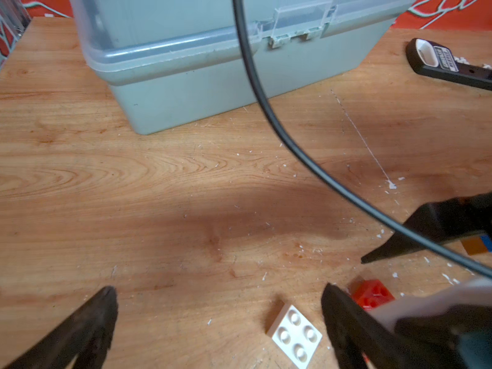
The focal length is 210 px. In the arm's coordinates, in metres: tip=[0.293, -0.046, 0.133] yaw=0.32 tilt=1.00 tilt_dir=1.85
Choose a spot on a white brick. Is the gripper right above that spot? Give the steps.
White brick: at (295, 335)
Going straight down, the gripper lands at: (209, 302)
Gap right in the picture: about 0.072 m
Gap up in the picture: about -0.023 m
Picture right, in the arm's axes = (cos(yaw), sin(yaw)) = (cos(0.32), sin(0.32)) = (0.949, 0.315)
Picture up, in the arm's axes = (-sin(yaw), cos(yaw)) = (-0.315, 0.949)
Move = gap right * picture right + gap up * picture up = 0.072 * (0.949, 0.315) + (-0.023) * (-0.315, 0.949) = (0.076, 0.001) m
Goal = tip + move = (0.293, -0.046) + (0.076, 0.001) = (0.369, -0.045) m
Length of the move = sqrt(0.076^2 + 0.001^2) = 0.076 m
Lined up (within 0.02 m)? 0.076 >= 0.02, so no
